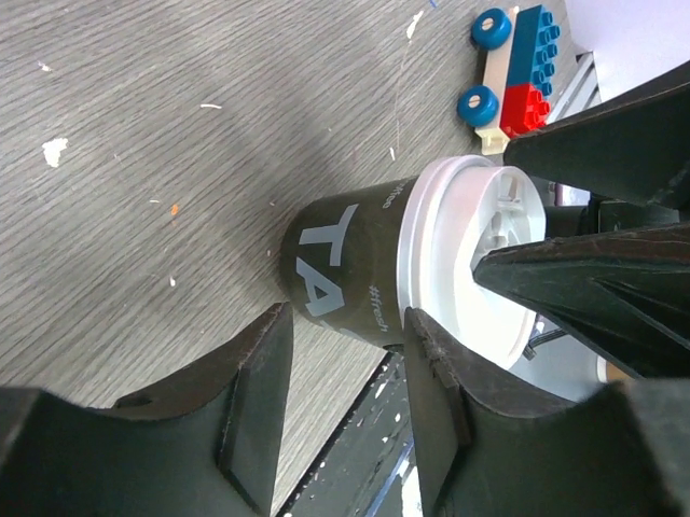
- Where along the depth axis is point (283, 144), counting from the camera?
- around 22.9cm
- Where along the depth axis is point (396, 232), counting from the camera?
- around 15.8cm
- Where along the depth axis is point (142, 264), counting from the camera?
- around 18.3cm
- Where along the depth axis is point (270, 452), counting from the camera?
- around 10.8cm
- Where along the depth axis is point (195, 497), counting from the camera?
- around 6.3cm
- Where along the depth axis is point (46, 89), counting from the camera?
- around 15.8cm
